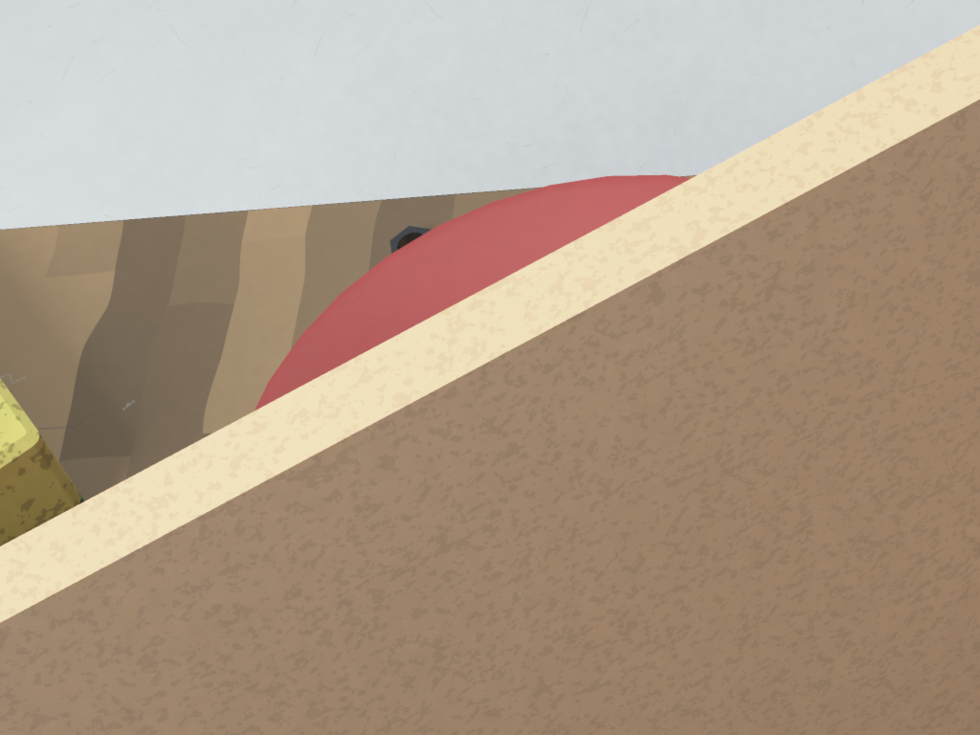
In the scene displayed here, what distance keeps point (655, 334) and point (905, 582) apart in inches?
2.99

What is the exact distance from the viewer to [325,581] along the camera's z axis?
1.090 ft

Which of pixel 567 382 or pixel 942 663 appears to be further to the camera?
pixel 942 663

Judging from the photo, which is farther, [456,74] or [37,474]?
[456,74]

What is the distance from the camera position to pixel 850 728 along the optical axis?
0.40 meters

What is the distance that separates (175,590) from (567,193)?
29.2 centimetres

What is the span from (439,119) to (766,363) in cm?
138.1

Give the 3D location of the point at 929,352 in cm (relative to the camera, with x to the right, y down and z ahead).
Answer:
(5.5, -0.2, 35.0)

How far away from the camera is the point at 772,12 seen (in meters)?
1.69

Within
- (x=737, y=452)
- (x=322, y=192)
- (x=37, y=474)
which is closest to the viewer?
(x=737, y=452)

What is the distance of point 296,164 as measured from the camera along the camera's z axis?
1.72 meters

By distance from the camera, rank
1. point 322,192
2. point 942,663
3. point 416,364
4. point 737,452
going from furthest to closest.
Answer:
point 322,192 → point 942,663 → point 737,452 → point 416,364

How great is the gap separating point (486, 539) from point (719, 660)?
53 mm

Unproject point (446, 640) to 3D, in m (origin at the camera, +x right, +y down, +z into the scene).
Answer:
(-0.005, 0.034, 0.350)

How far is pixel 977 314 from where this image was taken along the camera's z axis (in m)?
0.35

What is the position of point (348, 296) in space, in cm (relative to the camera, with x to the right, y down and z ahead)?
(-3.0, -1.5, 60.2)

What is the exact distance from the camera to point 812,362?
1.122 feet

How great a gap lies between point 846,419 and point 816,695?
0.06 metres

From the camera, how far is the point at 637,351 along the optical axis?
32.7cm

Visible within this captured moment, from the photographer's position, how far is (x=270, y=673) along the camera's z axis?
340 mm

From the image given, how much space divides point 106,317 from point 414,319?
8.4cm

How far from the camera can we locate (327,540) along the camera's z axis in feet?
1.07
